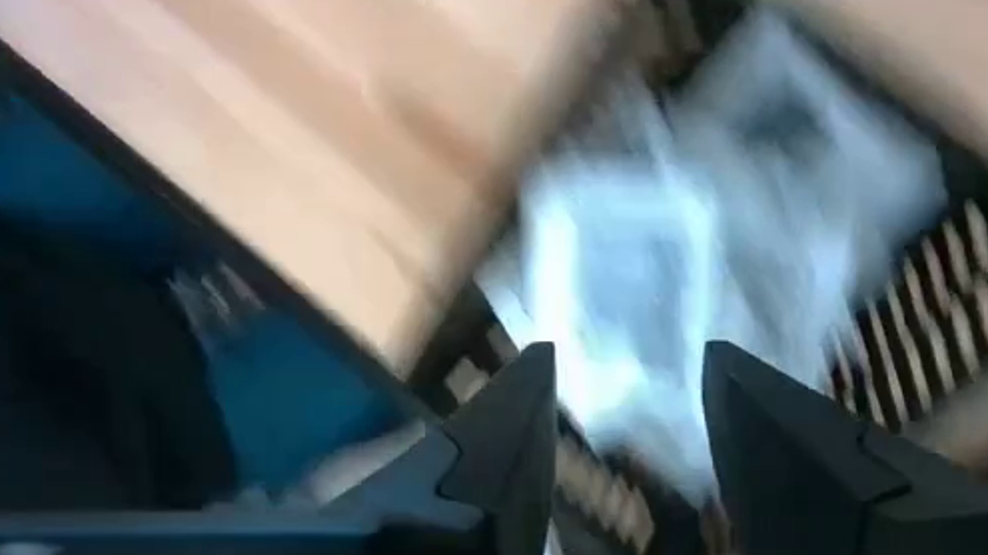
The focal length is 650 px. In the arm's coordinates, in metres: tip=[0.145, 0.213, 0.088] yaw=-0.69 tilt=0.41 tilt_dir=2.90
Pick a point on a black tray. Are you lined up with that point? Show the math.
Black tray: at (947, 290)
Where the gripper would land: (716, 228)
Error right in the image ≈ 0.056 m
Error up in the image ≈ -0.015 m
Image right, in the arm's axes = (cos(yaw), sin(yaw)) = (cos(-0.69), sin(-0.69)) = (0.771, -0.637)
Image up, in the arm's axes = (-sin(yaw), cos(yaw)) = (0.637, 0.771)
Move = error right × image right + error up × image up = 0.056 × (0.771, -0.637) + (-0.015) × (0.637, 0.771) = (0.034, -0.047) m
Goal = tip + move = (0.145, 0.213) + (0.034, -0.047) = (0.179, 0.166) m
Length of the move = √(0.034² + (-0.047)²) = 0.058 m
Lined up (within 0.02 m)? 0.058 ≥ 0.02, so no
